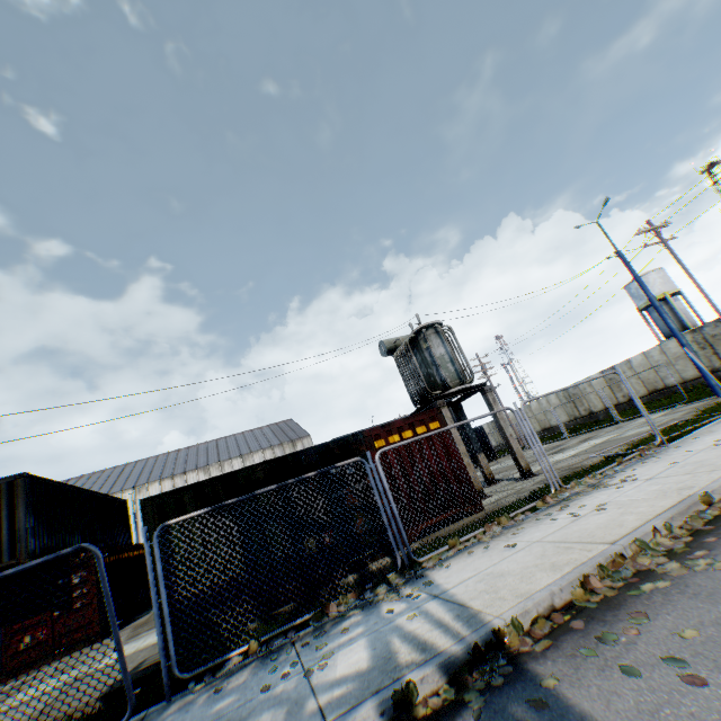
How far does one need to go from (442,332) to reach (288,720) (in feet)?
39.0

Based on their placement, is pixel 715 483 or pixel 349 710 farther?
pixel 715 483

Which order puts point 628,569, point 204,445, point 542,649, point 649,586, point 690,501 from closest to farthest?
point 542,649, point 649,586, point 628,569, point 690,501, point 204,445

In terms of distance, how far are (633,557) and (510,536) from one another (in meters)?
2.32

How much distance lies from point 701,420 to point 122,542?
26.8 metres

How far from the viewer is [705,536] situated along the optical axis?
13.7 ft

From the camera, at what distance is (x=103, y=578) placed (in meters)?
4.27

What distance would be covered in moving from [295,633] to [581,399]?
32.8 meters

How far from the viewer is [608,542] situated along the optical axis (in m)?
4.50

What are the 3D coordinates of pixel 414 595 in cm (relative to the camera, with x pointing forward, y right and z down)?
(524, 78, 341)

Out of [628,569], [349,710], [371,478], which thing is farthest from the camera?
[371,478]

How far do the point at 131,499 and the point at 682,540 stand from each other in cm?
5354

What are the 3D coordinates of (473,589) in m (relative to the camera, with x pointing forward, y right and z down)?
(4.62, 1.45, 2.94)

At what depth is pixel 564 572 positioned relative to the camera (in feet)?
13.5

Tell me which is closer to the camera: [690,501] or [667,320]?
[690,501]

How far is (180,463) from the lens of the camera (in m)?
51.3

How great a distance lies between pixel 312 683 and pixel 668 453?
347 inches

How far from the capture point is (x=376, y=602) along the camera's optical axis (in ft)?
17.4

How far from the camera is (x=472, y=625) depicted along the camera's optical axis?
3.70 m

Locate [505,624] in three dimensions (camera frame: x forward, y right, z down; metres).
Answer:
(3.57, 1.43, 2.62)

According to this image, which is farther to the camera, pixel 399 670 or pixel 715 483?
pixel 715 483

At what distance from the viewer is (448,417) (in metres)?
12.6

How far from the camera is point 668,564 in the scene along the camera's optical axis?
3.87 m
